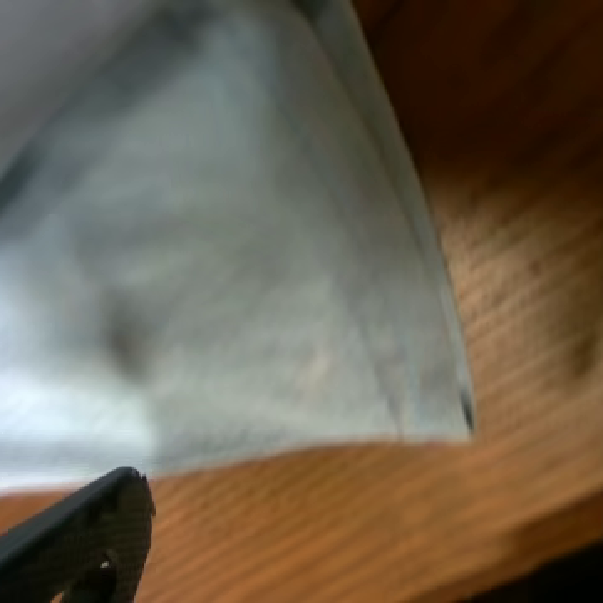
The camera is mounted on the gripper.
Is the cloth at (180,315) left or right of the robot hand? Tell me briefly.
Measured against the claw, the cloth at (180,315) lies left.
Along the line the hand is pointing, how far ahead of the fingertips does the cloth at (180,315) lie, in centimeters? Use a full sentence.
Counting only the direction the gripper points, the cloth at (180,315) is ahead of the jaw tips by 1.9 centimeters.
